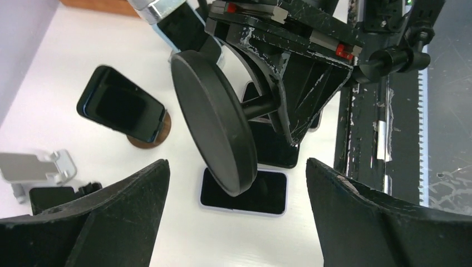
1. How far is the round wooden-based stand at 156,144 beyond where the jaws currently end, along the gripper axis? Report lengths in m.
0.198 metres
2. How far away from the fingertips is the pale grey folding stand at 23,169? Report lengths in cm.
44.8 centimetres
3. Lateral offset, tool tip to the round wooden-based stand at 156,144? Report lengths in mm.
156 millimetres to the left
